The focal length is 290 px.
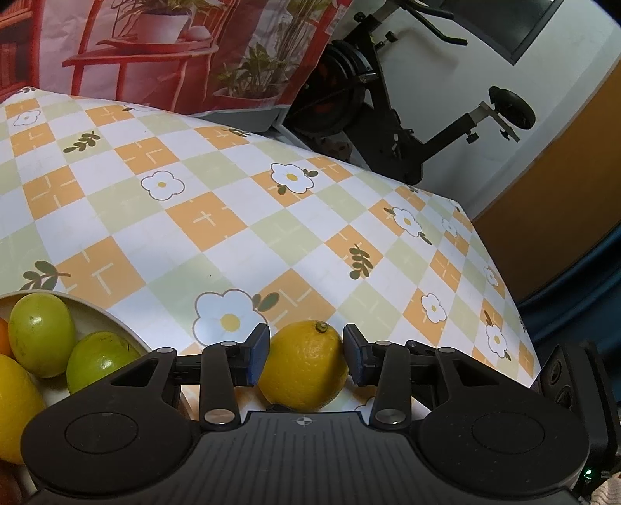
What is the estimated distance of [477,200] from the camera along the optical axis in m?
1.21

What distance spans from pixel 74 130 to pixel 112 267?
8.04 inches

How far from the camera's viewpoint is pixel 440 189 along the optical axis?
1.32 metres

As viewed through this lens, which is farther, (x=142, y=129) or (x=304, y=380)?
(x=142, y=129)

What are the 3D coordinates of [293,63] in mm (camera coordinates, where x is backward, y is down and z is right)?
(-929, -763, -42)

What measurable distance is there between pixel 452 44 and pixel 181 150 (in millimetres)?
1363

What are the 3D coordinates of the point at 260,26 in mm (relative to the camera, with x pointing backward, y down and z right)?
(-679, -738, -139)

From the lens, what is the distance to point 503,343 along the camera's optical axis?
34.4 cm

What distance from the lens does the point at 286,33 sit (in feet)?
2.53

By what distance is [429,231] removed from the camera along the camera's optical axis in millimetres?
418

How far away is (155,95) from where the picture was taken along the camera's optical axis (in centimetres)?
63.7

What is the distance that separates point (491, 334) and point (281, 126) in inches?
47.85

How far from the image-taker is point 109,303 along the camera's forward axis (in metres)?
0.17

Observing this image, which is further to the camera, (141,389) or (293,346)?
(293,346)

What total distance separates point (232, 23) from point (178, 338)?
863 mm

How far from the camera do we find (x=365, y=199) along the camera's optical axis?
385mm

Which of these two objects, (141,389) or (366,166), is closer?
(141,389)
